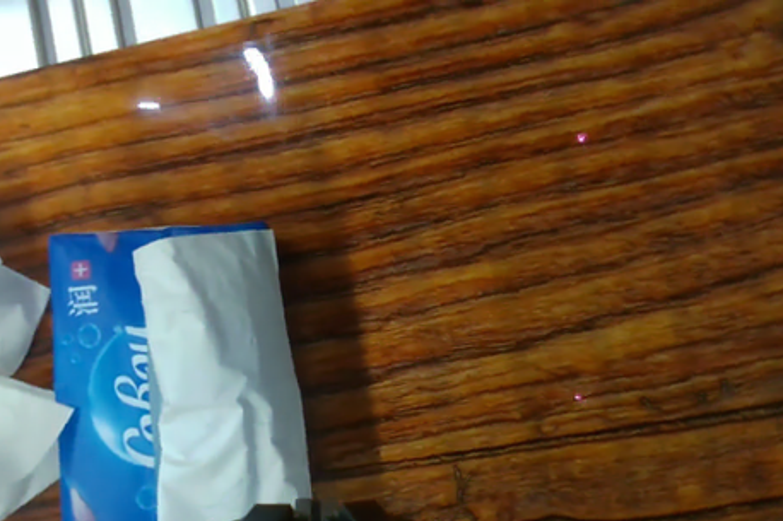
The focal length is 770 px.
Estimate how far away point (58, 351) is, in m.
0.328
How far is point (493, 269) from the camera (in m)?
0.375
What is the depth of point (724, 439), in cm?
37.0
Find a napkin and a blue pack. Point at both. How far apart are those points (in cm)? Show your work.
Napkin: pixel (224, 385), depth ≈ 30.7 cm
Blue pack: pixel (98, 318), depth ≈ 32.4 cm
Difference in the image plane ≈ 6.1 cm
Depth difference = 32.4 - 30.7 = 1.7 cm
Straight-line distance = sqrt(difference in the image plane^2 + depth difference^2) = sqrt(6.1^2 + 1.7^2) = 6.3 cm
